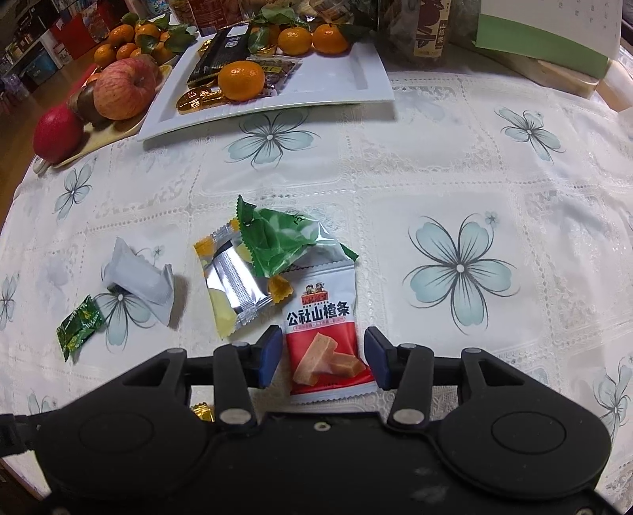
What's the z-distance of the red-and-white snack packet @ (325, 337) from the camera? 6.2 inches.
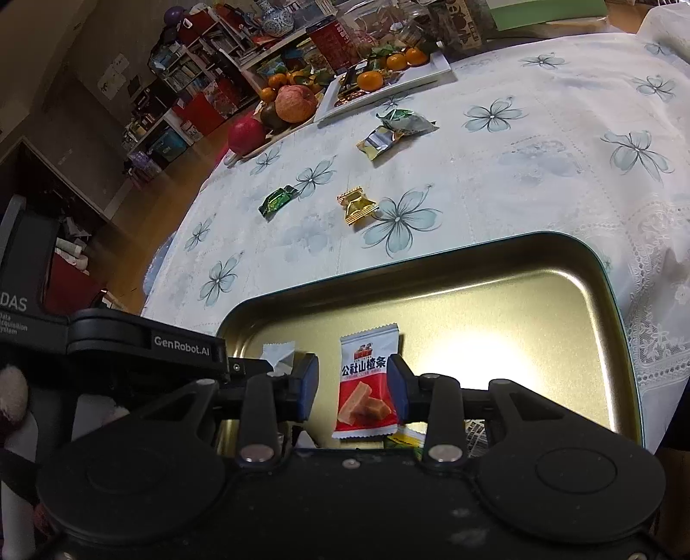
What's the z-distance of the tray @ (561, 302) from the camera? 6.9 inches.
